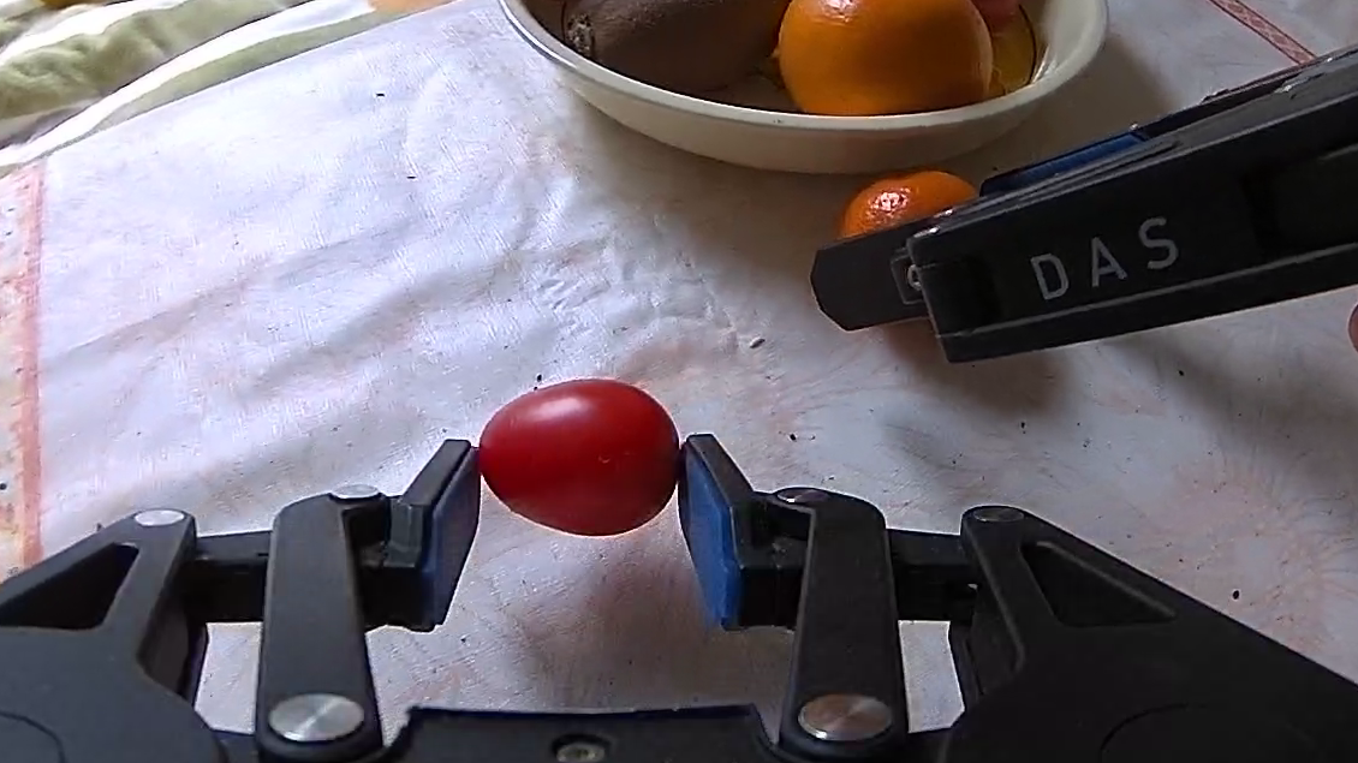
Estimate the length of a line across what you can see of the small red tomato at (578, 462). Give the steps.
Physical size ~ 2.6 cm
Opposite edges: (578, 380), (578, 534)
Size in the image = 534 - 380 = 154 px
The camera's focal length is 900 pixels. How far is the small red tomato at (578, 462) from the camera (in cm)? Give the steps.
Depth = focal length * physical size / size in the image = 900 * 2.6 / 154 = 15.2 cm
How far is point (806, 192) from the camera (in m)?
0.24
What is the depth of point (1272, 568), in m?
0.15
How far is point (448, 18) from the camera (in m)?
0.33
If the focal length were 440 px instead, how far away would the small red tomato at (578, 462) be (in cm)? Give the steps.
Depth = focal length * physical size / size in the image = 440 * 2.6 / 154 = 7.4 cm
